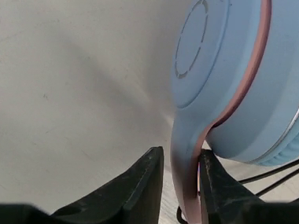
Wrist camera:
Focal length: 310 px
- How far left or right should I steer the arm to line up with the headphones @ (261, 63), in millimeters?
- 28 mm right
